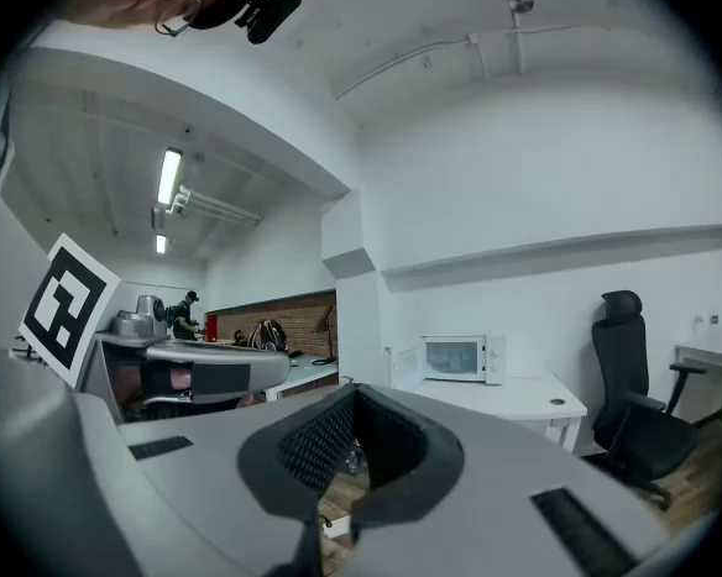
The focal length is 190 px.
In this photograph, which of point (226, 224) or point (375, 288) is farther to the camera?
point (226, 224)

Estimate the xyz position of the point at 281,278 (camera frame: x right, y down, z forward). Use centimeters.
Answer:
(-96.8, -12.1, 217.0)

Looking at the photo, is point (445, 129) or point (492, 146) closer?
point (492, 146)

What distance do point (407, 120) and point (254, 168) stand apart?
6.747 ft

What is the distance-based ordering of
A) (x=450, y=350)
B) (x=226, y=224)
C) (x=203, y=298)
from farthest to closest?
(x=203, y=298) > (x=226, y=224) > (x=450, y=350)

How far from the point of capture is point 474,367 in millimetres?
835

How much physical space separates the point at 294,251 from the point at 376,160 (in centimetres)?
129.5

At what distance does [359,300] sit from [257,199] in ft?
8.775

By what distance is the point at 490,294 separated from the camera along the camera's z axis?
104.6cm

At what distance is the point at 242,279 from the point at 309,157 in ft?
8.380

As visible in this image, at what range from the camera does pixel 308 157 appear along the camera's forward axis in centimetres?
104.6

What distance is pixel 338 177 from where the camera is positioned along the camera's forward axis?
1262 millimetres

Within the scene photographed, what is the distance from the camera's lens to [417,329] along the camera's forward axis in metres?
1.303

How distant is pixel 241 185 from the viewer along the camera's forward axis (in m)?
2.404

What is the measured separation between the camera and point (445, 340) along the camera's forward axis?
3.034 feet

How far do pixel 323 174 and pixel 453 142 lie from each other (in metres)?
0.999

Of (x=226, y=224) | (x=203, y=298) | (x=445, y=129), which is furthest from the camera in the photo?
(x=203, y=298)

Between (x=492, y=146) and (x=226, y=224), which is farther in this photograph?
(x=226, y=224)

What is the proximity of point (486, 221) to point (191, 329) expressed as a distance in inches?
188.26

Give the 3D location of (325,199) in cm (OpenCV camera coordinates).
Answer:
(-30.7, -77.5, 152.4)

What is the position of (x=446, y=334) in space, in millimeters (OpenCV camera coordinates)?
(581, 310, 1178)

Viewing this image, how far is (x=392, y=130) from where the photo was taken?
1424 millimetres

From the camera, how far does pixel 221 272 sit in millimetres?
3656
